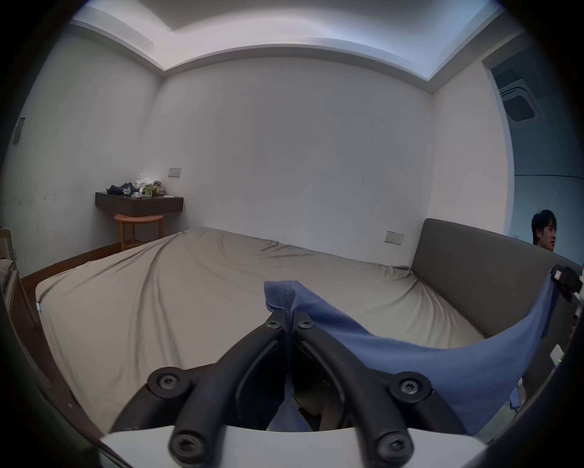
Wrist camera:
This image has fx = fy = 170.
the surface at (372, 288) distance from lens (centimetres): 89.9
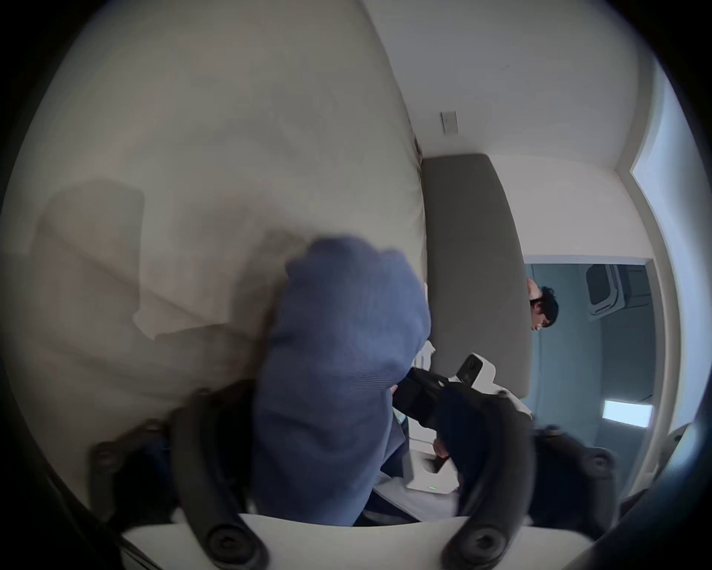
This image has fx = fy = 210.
the surface at (463, 156) distance from lens (centimetres): 111.2
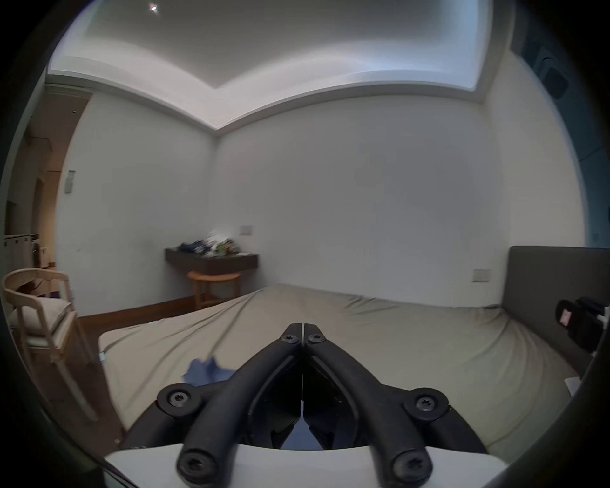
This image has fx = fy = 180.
the surface at (410, 193) distance from lens (centimetres): 119.2
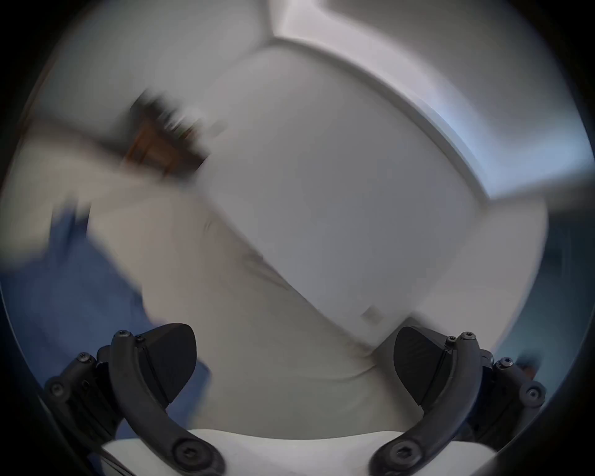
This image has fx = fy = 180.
the surface at (331, 254) distance from lens (centimetres): 130.9
